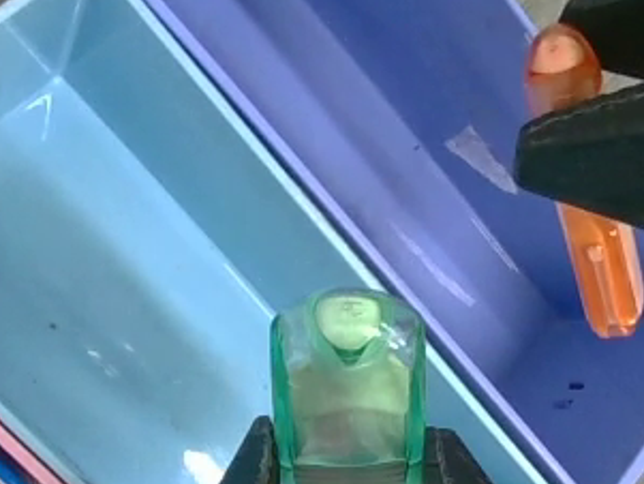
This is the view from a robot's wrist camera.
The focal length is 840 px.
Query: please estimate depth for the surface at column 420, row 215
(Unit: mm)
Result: 265 mm
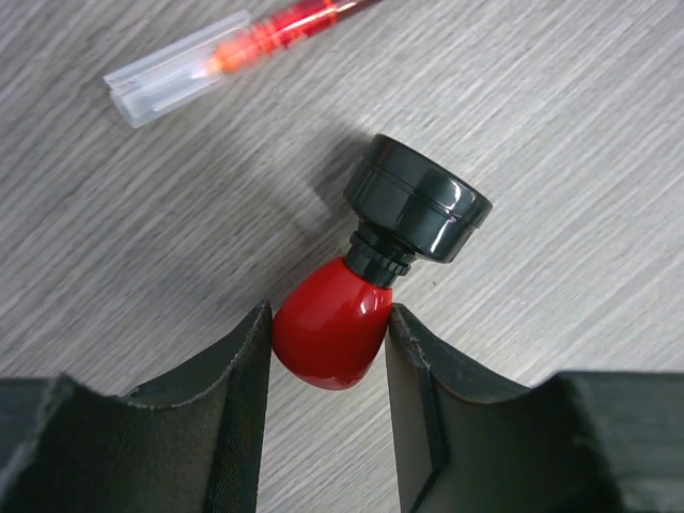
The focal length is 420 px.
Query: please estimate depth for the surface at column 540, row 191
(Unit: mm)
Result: 162 mm
